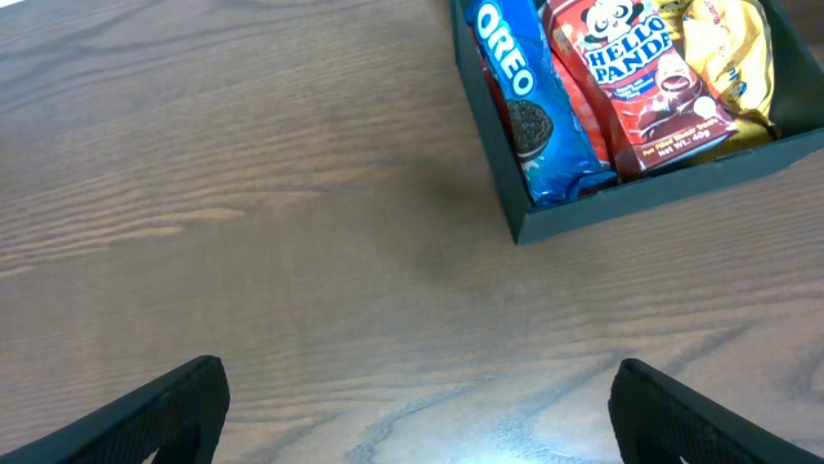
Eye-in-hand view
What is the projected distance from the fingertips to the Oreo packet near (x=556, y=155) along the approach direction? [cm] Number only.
17.2
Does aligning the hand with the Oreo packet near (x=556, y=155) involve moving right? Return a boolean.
True
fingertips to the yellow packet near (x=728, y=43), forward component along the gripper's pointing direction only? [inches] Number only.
9.2
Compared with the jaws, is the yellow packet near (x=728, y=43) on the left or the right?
right
